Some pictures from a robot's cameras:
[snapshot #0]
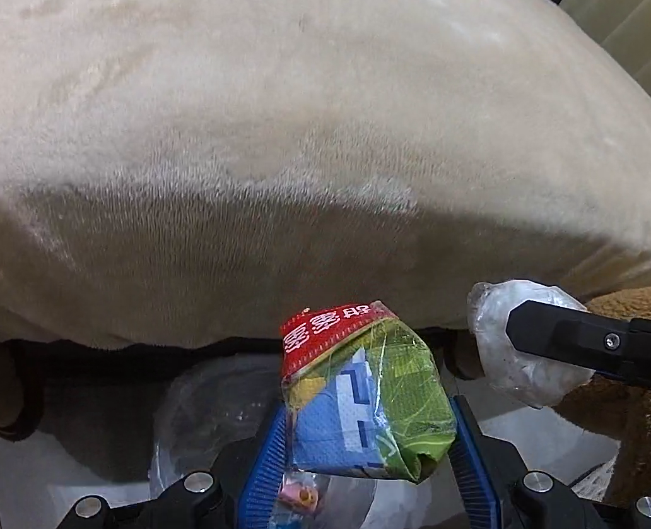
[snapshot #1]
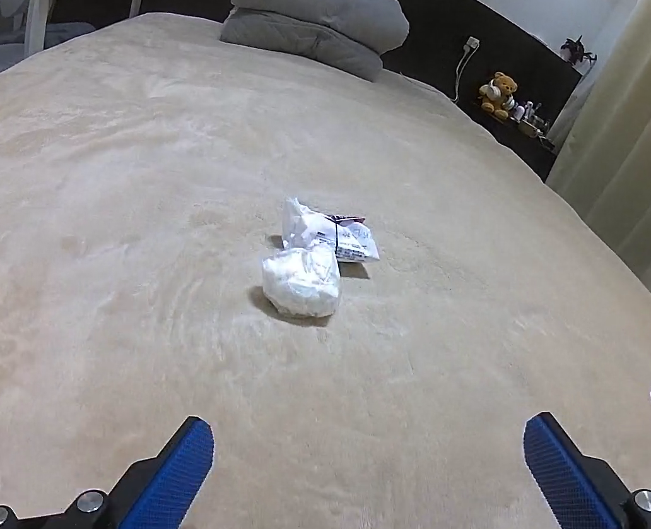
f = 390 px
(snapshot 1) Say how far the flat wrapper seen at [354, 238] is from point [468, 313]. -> 12.7 cm.
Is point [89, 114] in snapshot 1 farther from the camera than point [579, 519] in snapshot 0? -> Yes.
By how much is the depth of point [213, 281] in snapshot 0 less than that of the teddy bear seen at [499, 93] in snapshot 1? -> 164.2 cm.
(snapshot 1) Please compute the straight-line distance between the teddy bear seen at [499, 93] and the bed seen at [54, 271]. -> 217.0 cm.
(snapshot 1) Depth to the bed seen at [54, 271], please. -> 21.5 cm.
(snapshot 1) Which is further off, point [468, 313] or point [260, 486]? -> Point [468, 313].
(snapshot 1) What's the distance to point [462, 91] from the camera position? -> 190.6 cm.
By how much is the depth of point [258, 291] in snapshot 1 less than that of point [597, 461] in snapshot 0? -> 38.0 cm.
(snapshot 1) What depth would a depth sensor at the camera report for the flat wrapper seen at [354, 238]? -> 32.8 cm.
